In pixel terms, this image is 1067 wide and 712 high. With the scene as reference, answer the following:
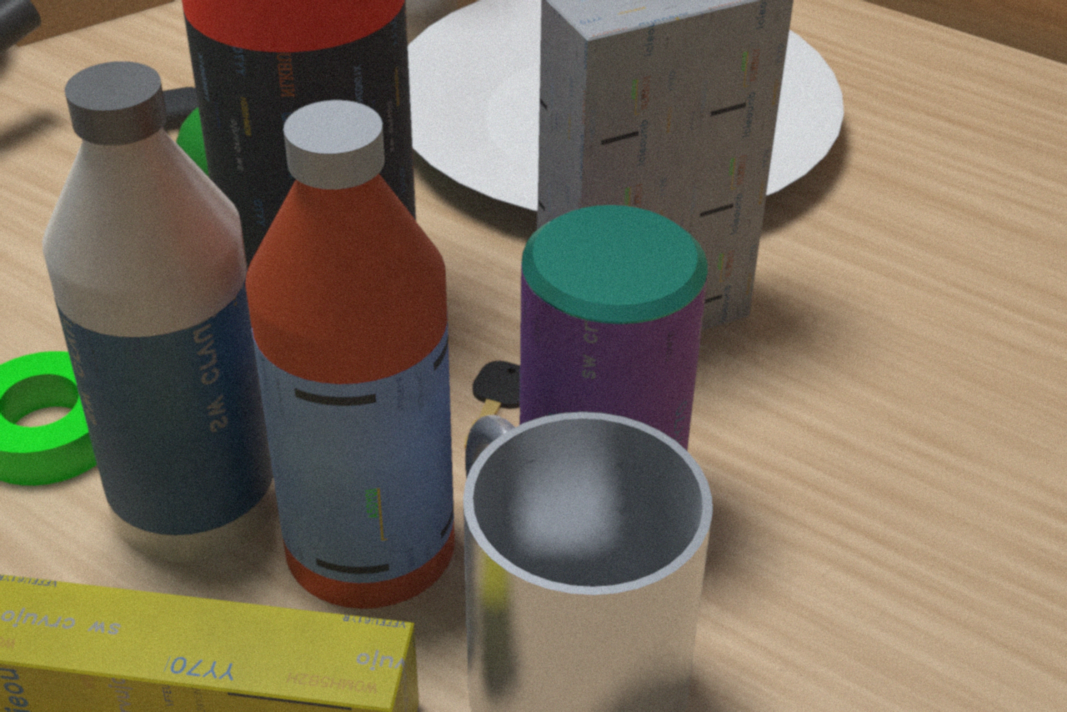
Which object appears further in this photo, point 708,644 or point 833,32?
point 833,32

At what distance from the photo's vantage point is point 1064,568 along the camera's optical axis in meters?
0.577

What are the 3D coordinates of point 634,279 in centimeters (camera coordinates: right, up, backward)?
(3.5, 2.6, -51.3)

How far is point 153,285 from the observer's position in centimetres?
48.7

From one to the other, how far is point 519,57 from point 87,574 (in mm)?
415

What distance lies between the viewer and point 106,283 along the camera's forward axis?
19.14 inches

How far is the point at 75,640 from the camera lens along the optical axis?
0.488 m

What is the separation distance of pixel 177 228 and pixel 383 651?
0.154 metres

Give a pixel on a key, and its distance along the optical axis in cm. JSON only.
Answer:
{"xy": [497, 388], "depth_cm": 64.6}

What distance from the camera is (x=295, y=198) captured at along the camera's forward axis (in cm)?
46.7

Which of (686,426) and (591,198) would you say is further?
(591,198)

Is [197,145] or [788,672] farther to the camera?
[197,145]

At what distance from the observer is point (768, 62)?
598mm

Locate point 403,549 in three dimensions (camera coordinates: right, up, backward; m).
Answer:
(-0.047, -0.070, -0.542)

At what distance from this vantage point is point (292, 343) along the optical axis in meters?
0.476

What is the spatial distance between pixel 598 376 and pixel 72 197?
0.186m

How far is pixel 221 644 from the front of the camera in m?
0.488

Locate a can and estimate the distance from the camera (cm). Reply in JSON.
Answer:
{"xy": [612, 318], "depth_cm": 50.2}

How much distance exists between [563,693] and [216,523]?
167 mm
